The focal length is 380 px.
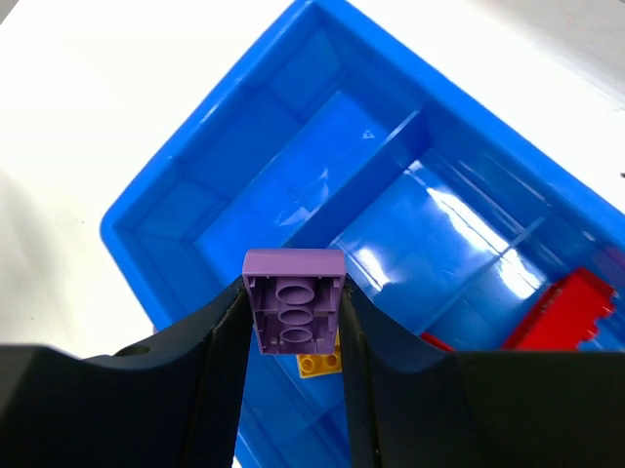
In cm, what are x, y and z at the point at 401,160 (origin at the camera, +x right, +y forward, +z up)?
(5.6, 23.9, 5.0)

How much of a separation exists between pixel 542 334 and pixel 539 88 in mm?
159

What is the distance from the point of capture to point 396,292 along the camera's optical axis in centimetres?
25.0

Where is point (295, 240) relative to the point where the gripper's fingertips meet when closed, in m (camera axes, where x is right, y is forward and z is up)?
(-0.004, 0.078, 0.016)

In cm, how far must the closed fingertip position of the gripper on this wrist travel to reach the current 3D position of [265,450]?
9.7

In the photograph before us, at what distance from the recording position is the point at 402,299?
248 mm

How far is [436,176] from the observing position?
251 mm

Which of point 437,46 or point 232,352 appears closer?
point 232,352

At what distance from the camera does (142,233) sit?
257mm

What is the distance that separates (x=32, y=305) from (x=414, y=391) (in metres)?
0.434

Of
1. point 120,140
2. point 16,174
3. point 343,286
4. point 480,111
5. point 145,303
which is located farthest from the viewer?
point 16,174

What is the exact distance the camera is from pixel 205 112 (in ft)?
0.739

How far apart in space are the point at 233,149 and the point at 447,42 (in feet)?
0.550

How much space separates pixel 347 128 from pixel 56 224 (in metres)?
0.303

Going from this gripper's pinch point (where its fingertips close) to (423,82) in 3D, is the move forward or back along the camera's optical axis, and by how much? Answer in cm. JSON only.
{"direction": "forward", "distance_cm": 3.2}

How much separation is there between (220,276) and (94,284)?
0.450 ft

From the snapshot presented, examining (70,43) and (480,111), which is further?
(70,43)

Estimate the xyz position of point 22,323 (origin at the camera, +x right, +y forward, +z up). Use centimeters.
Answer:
(-28.4, 37.1, -8.2)

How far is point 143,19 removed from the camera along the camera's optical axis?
37.5cm

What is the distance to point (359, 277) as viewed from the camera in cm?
25.9

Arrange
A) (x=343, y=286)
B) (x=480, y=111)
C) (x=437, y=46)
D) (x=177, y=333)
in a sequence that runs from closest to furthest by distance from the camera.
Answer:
(x=177, y=333) → (x=343, y=286) → (x=480, y=111) → (x=437, y=46)

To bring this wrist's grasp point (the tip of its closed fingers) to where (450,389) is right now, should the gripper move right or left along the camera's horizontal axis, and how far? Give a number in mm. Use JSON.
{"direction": "right", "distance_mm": 20}

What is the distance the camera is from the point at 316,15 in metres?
0.216

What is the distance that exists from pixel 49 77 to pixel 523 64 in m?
0.460

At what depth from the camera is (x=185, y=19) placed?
1.168 feet

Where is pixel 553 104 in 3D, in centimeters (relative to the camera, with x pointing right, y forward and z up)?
(15.1, 23.7, 8.5)

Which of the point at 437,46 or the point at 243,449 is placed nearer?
the point at 243,449
